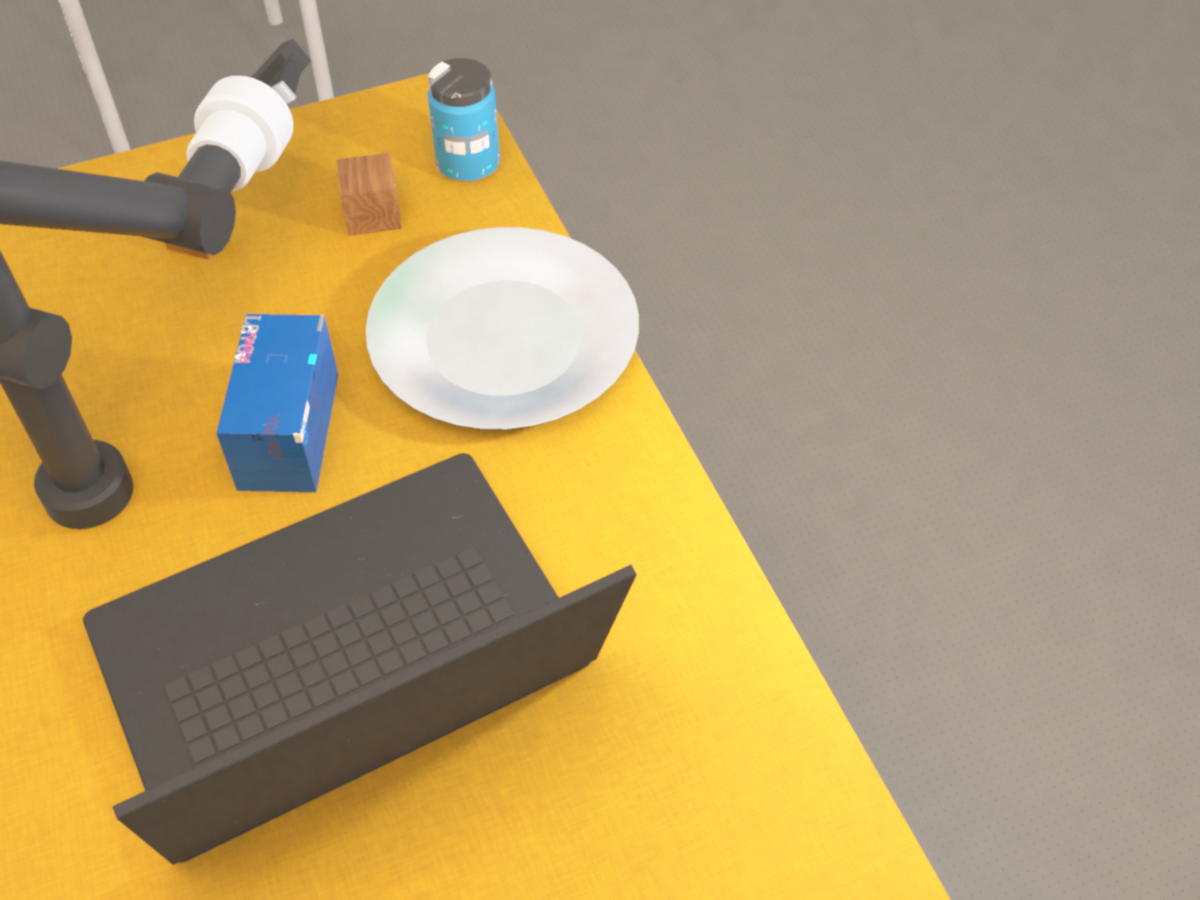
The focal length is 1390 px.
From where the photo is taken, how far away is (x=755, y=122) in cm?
266.4

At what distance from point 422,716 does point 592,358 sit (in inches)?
16.90

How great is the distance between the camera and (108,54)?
2.799 meters

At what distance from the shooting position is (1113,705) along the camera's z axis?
1912 millimetres

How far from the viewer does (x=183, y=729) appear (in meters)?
1.042

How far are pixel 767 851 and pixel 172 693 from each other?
46.2 cm

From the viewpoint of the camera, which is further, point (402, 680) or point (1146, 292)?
point (1146, 292)

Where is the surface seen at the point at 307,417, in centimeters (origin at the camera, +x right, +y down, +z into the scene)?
(-24.2, -2.7, 115.1)

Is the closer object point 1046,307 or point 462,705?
point 462,705

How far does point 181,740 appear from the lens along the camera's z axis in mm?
1038

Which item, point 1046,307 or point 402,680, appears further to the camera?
point 1046,307

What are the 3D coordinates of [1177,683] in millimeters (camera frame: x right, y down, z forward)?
(803, 325, 1933)

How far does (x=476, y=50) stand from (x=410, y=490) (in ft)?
6.011

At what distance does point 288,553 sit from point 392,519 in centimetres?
8.9

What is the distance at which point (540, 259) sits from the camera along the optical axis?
1.343 metres

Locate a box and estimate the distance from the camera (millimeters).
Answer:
(279, 403), 1146 millimeters

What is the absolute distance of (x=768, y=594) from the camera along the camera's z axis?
1.127m

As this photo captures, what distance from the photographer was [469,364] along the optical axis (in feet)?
4.177

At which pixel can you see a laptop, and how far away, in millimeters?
[327,643], 1086 millimeters
